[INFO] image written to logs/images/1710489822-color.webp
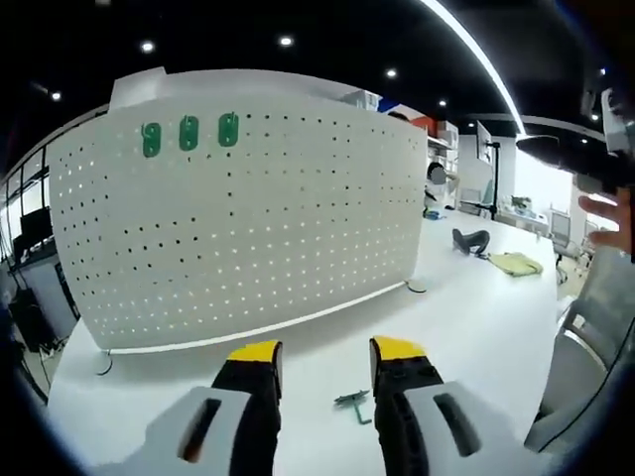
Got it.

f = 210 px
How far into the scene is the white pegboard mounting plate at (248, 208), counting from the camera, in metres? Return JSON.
{"value_m": 0.262}
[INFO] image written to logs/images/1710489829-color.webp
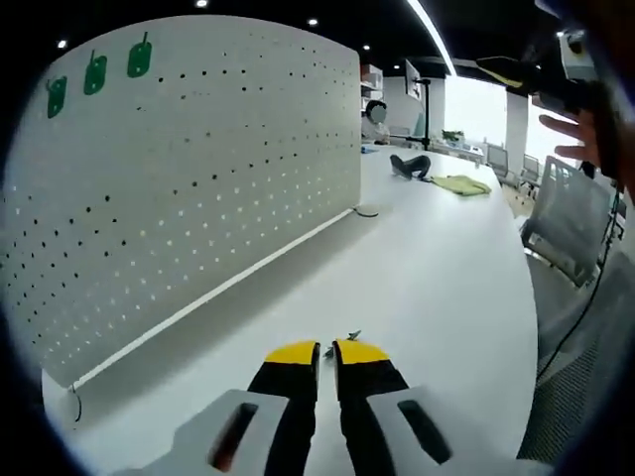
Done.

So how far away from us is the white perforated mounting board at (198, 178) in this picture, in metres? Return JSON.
{"value_m": 0.197}
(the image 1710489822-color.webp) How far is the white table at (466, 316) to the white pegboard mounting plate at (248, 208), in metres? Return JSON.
{"value_m": 0.447}
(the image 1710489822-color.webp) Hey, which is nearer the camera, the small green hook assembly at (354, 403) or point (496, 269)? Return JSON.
{"value": "small green hook assembly at (354, 403)"}
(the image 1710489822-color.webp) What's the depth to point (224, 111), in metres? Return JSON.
{"value_m": 0.205}
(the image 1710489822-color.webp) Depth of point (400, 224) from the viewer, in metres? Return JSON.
{"value_m": 0.416}
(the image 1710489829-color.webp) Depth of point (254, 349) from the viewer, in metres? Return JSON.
{"value_m": 0.194}
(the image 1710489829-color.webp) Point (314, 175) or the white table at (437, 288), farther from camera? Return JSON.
{"value": "point (314, 175)"}
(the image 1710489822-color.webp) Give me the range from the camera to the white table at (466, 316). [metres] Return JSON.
{"value_m": 0.339}
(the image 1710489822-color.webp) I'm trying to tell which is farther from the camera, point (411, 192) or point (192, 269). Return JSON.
{"value": "point (411, 192)"}
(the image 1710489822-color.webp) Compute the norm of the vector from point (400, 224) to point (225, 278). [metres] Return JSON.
{"value_m": 0.343}
